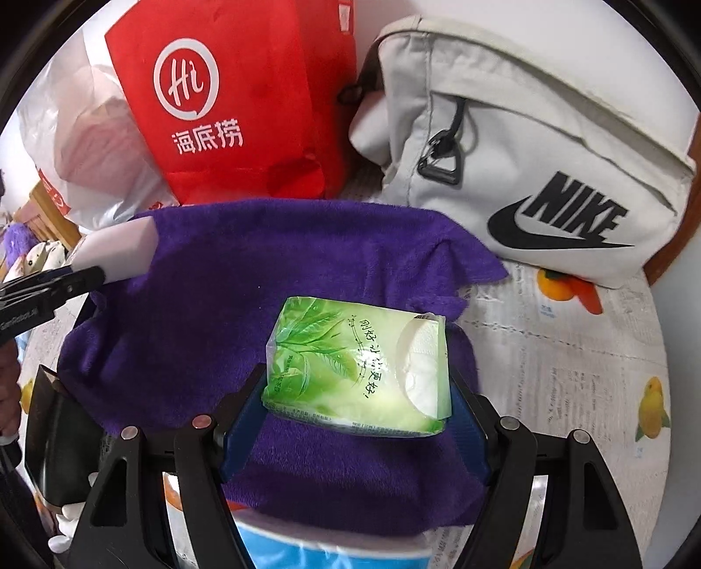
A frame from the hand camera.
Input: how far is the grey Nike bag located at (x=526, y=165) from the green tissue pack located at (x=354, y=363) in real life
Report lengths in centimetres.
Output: ~16.2 cm
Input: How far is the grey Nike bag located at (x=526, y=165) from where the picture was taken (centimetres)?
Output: ~13.6 cm
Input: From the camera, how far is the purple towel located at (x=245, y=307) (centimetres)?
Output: ~19.3 cm
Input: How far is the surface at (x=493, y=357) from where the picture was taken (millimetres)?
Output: ~167 mm
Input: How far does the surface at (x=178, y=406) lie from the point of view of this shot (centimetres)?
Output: ~15.1 cm
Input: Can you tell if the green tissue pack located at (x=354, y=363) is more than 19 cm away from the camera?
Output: no
